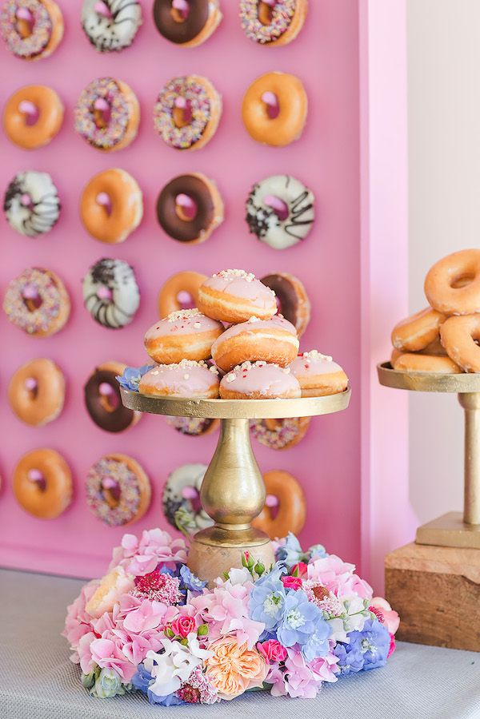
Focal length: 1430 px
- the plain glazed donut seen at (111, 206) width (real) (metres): 0.09
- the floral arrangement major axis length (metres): 0.32
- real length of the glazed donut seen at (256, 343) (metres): 0.08
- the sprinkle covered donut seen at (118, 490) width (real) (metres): 0.09
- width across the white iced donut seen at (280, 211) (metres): 0.09
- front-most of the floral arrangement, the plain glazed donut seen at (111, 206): floral arrangement
